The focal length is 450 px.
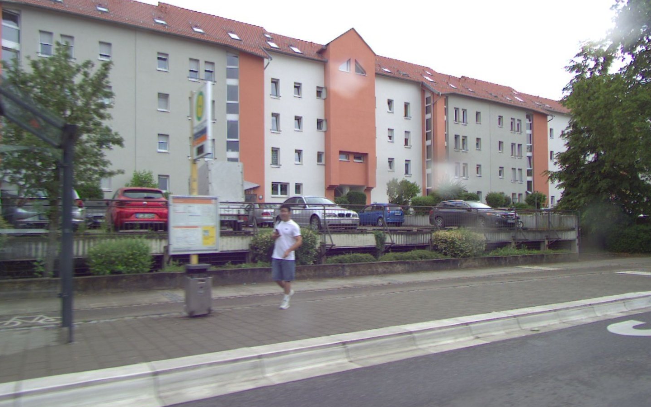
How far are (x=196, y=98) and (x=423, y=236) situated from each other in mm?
12317

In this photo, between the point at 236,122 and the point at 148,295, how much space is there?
979 inches

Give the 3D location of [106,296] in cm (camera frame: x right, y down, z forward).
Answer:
(-450, 183, 890)

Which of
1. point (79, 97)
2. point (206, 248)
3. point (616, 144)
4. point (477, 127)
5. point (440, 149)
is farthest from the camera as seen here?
point (477, 127)

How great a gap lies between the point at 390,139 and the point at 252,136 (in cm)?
1502

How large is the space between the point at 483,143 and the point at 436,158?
8347 millimetres

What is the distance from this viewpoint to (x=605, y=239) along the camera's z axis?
86.0 ft

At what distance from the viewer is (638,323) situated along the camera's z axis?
21.7 feet

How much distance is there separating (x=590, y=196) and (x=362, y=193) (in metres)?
15.9

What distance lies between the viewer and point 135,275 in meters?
10.1

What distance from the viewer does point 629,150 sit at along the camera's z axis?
74.3ft

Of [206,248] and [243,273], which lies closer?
[206,248]

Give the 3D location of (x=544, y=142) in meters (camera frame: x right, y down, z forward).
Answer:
(25.03, -6.75, 52.62)

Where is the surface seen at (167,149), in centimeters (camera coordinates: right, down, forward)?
(-1077, -353, 2985)

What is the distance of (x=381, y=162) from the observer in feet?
136

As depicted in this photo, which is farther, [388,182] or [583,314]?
[388,182]

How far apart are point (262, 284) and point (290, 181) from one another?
25.7 m

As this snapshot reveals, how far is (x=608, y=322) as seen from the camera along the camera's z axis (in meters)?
6.64

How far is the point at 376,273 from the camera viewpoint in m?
13.3

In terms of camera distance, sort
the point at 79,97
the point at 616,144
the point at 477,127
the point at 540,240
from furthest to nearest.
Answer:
the point at 477,127 > the point at 616,144 > the point at 540,240 > the point at 79,97

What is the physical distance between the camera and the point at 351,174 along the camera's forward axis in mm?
39063

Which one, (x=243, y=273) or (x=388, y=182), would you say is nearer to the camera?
(x=243, y=273)

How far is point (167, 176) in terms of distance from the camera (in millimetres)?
29872
